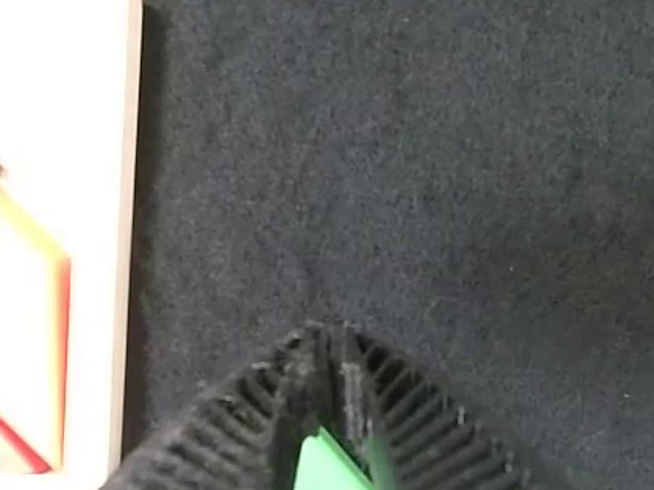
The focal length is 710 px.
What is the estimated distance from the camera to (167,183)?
16.8cm

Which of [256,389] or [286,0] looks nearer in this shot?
[256,389]

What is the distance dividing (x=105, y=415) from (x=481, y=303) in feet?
0.30

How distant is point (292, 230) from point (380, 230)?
0.02 metres

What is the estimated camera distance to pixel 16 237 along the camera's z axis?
0.17m

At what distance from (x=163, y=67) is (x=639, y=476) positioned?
0.15m

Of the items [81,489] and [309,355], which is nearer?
[309,355]

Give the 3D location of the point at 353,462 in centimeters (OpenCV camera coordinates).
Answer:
(0.6, 5.1, 16.6)

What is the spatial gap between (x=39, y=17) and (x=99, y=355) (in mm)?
76

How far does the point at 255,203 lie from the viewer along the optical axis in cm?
16.7

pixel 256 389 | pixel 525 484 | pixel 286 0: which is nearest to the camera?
pixel 525 484

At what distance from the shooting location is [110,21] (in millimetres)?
159

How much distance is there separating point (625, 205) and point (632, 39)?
38mm

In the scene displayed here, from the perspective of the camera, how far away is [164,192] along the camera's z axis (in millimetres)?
168

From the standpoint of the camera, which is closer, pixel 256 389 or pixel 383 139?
pixel 256 389

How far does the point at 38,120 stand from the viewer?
166 mm

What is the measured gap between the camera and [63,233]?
0.17 m

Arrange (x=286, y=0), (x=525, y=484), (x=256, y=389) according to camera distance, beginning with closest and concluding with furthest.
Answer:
(x=525, y=484)
(x=256, y=389)
(x=286, y=0)

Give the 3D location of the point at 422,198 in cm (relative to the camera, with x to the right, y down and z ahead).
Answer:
(2.2, -1.1, 16.5)

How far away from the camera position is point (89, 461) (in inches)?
6.60

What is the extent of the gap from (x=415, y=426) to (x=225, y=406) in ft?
0.09

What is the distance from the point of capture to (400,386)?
0.373 feet

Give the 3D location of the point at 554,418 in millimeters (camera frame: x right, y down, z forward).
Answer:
(55, 42, 167)
